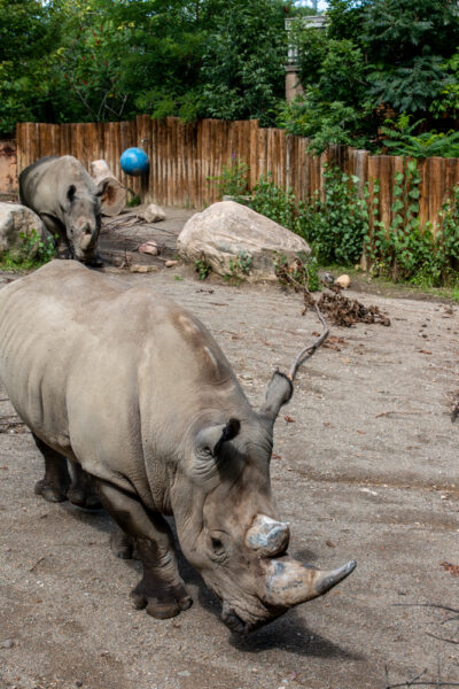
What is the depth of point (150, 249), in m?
12.805
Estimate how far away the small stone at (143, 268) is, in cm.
1168.0
